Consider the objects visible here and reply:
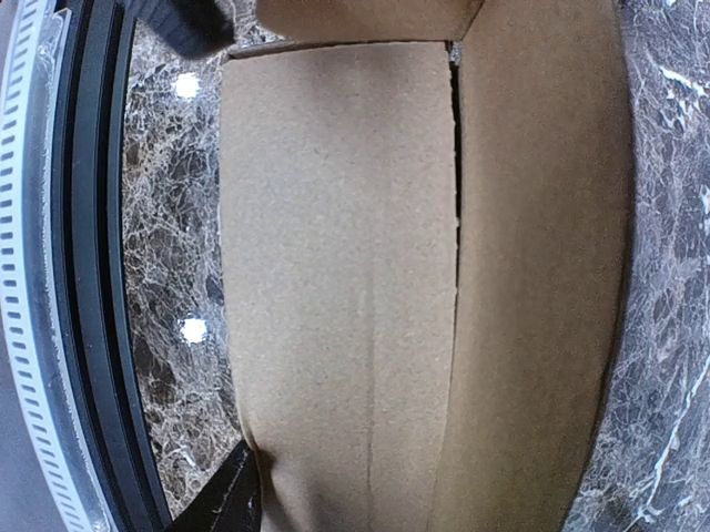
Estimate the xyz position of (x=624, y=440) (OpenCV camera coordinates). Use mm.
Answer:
(166, 104, 167)

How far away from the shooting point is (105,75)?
0.17 meters

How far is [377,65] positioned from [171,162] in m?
0.14

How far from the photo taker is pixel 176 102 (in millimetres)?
168

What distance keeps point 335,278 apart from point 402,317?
15 millimetres

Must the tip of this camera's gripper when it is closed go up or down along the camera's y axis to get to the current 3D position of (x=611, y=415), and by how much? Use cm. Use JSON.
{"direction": "down", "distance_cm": 3.2}

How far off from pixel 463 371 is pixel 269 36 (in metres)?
0.17

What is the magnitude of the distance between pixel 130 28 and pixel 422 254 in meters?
0.22

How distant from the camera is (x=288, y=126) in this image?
7.0cm

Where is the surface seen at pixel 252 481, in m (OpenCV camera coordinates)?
(-0.021, 0.049, 0.075)

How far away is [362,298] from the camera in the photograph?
2.85 inches

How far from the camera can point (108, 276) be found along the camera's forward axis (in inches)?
7.19

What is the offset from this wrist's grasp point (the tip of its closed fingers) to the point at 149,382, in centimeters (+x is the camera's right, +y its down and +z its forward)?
(-11.0, 1.4, 9.4)

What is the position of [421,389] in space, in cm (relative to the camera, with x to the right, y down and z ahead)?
(1.5, 2.5, 7.3)

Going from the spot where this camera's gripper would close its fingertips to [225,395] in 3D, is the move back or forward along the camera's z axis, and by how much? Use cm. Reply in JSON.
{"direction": "forward", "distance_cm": 9.0}

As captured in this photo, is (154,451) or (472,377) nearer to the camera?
(472,377)

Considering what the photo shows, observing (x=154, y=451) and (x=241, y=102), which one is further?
(x=154, y=451)

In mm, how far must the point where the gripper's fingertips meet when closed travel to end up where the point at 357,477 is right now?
15

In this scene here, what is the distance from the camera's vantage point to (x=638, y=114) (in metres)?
0.15

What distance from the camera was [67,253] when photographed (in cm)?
18.3

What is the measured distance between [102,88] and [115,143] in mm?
38

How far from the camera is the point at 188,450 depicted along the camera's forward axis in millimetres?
191

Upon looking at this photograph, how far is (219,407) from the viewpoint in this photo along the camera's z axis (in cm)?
18.5

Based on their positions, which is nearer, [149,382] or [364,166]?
[364,166]

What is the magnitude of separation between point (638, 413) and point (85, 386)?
336mm
